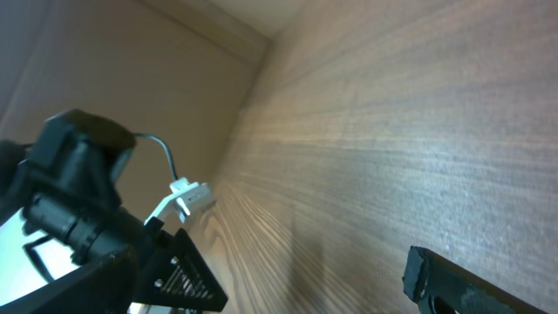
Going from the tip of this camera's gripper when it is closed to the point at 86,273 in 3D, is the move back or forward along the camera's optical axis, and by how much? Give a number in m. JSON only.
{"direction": "back", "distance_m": 0.024}

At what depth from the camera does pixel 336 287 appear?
0.839 ft

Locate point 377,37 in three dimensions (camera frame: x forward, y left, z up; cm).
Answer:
(36.1, -13.1, 15.3)

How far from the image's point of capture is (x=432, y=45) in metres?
0.268

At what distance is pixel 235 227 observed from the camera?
54.9cm

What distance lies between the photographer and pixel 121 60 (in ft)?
2.765

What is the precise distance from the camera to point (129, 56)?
2.778ft

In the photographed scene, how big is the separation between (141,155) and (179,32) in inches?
15.83

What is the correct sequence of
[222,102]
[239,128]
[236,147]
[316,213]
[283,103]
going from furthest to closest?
[222,102]
[239,128]
[236,147]
[283,103]
[316,213]

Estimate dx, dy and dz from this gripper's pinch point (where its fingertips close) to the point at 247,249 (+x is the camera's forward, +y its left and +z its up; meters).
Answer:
(0.367, 0.047, -0.117)

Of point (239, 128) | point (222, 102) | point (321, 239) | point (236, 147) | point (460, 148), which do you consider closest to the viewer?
point (460, 148)

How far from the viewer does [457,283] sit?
7.1cm

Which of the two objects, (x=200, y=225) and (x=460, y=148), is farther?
(x=200, y=225)

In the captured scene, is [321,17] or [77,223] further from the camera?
[321,17]

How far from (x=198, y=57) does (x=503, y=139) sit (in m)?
0.880

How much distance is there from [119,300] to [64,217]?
21.4cm

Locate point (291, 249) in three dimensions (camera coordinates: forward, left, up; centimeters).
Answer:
(34.4, -1.9, -11.4)

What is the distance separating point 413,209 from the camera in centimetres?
21.7

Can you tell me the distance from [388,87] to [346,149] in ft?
0.263

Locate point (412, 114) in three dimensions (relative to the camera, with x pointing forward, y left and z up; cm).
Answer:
(25.6, -12.4, 3.8)

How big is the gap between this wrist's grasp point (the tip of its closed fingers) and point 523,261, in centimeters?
14.1

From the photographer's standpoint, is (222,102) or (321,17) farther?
(222,102)

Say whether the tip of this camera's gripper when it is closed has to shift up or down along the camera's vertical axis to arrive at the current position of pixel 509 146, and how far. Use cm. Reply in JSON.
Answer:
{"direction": "up", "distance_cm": 4.1}

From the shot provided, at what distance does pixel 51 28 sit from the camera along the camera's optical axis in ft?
2.607

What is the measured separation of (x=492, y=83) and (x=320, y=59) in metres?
0.335

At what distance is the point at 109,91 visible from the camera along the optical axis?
2.754 feet

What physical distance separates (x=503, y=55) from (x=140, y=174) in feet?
2.970
